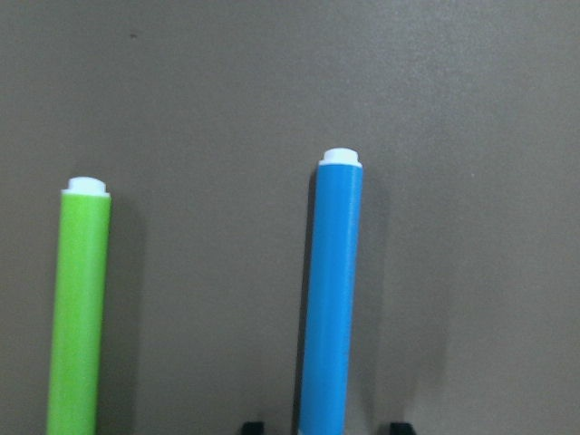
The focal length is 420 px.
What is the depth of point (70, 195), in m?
0.14
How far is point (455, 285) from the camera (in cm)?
15.3
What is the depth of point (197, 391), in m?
0.15
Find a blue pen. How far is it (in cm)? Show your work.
Position in the image: (339, 177)
Opposite edges: (309, 290), (352, 293)
Apparent span = sqrt((352 - 309)^2 + (293 - 290)^2) = 43 px
True span: about 1.5 cm
Depth = focal length * true span / apparent span = 420 * 1.5 / 43 = 14.7 cm
